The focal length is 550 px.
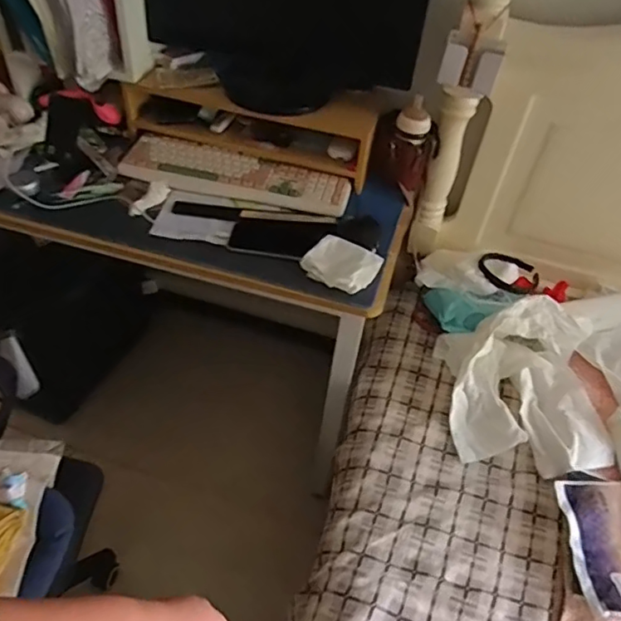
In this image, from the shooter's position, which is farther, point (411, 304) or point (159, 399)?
point (159, 399)

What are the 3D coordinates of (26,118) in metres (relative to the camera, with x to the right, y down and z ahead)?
(-0.545, -0.370, 1.063)

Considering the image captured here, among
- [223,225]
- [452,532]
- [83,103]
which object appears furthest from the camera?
[83,103]

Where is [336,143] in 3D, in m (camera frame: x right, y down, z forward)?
(0.050, -0.321, 1.062)

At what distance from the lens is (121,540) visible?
1.397 meters

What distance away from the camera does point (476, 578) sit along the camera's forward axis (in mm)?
817

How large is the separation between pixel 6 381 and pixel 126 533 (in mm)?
649

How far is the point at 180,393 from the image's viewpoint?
5.104 feet

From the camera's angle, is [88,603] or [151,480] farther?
[151,480]

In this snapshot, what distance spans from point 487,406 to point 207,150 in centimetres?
71.7

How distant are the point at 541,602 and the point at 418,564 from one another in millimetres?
182

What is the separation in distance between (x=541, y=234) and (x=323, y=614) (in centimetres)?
84.1

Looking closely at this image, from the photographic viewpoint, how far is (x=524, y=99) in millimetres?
1005

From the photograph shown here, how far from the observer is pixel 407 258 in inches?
47.14

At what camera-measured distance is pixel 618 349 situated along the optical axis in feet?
3.584

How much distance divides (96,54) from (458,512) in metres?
0.989

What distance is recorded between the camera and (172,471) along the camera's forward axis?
1493 mm

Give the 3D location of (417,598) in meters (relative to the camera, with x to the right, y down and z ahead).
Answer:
(0.153, 0.414, 0.793)

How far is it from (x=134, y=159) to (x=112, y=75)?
162mm

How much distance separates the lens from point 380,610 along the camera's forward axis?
2.552 feet

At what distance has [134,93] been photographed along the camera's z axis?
107.2 centimetres

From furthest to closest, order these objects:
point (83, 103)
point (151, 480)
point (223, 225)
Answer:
point (151, 480)
point (83, 103)
point (223, 225)
